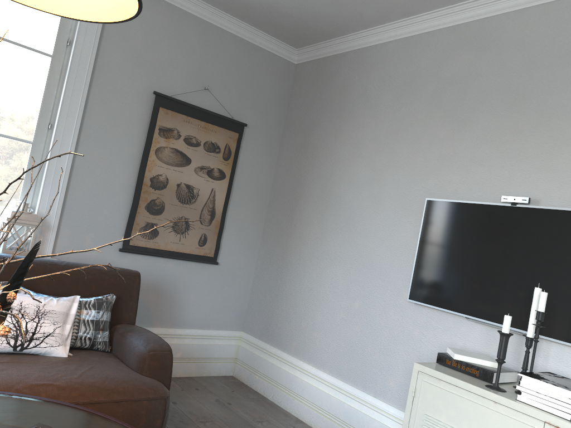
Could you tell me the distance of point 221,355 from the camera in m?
3.94

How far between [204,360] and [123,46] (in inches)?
93.7

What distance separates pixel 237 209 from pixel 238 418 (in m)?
1.57

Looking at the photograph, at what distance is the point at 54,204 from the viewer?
3.12 meters

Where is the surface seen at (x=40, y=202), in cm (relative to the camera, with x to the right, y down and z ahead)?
(-152, -5, 308)

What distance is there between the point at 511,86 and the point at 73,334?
2.60 metres

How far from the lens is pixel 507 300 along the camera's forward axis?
2.41 metres

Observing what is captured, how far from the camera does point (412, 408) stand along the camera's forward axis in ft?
7.09

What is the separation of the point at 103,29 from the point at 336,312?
2.42 metres

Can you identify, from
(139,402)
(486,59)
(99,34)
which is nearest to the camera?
(139,402)

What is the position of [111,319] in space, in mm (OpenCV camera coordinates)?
(-970, 608, 2762)

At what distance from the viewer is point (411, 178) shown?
120 inches

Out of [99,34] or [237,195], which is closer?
[99,34]

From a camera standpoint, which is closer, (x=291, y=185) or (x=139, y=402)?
(x=139, y=402)

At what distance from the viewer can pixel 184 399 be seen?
330cm

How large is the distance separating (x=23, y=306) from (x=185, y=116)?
1811 millimetres

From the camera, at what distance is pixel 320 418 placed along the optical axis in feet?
10.5

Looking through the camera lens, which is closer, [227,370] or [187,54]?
[187,54]

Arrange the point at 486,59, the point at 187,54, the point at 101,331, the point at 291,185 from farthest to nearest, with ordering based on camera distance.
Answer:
the point at 291,185
the point at 187,54
the point at 486,59
the point at 101,331

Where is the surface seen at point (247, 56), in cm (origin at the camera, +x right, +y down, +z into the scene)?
(-30, -122, 392)

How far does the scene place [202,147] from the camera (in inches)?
145

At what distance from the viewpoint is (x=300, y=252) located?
3.72 meters

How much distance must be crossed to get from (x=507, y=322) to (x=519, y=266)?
1.62 feet
